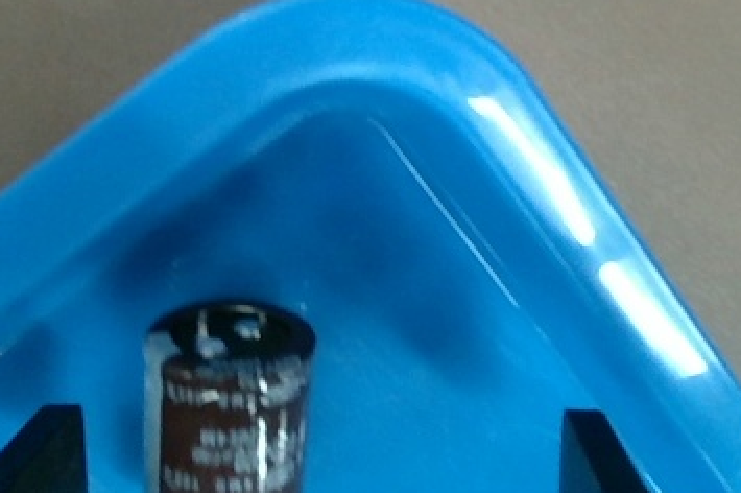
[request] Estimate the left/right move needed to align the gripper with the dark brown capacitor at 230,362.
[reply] Left 1.4 cm
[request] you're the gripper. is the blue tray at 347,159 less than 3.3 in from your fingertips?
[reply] Yes
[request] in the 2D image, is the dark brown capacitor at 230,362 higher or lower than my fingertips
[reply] Higher
